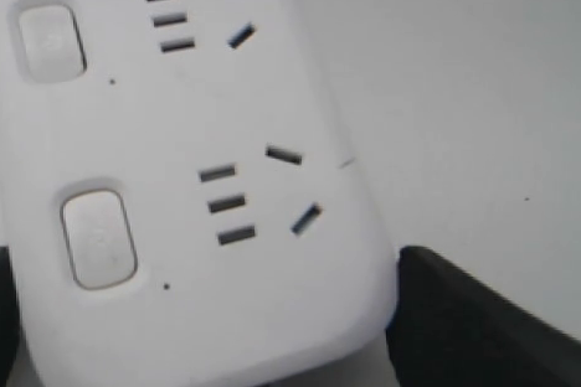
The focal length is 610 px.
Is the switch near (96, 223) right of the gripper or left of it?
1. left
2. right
1.
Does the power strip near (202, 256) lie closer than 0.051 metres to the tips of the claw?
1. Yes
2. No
1.
